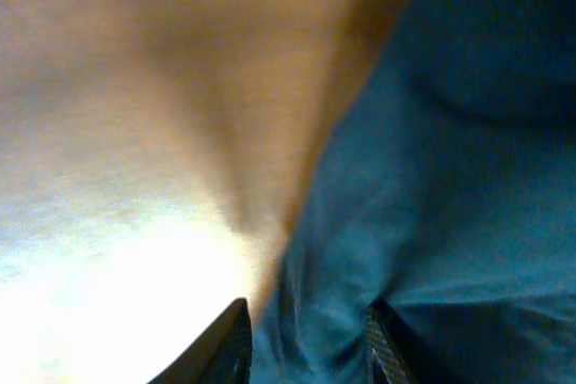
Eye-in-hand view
> Determine how far the end effector tips are from the cloth @ 475,220. Measure in cm.
Around 6.1 cm.
